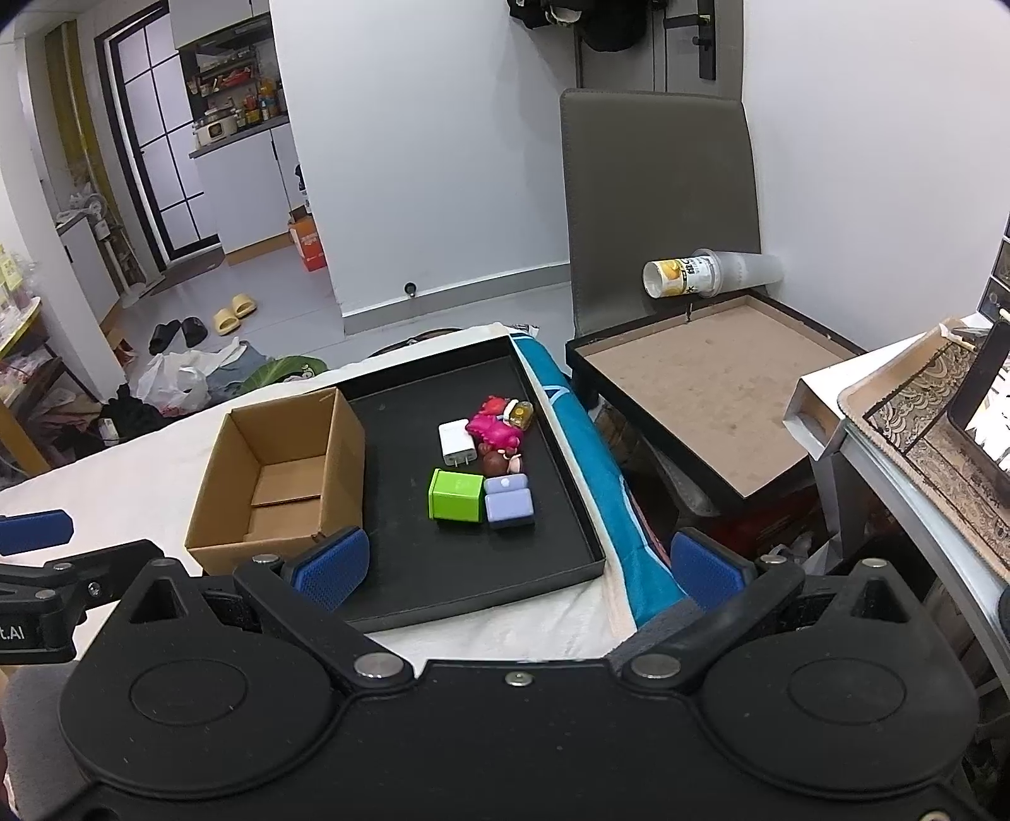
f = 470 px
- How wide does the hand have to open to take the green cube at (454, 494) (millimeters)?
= 53
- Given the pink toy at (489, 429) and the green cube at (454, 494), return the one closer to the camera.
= green cube
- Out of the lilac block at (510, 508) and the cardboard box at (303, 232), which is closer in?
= lilac block
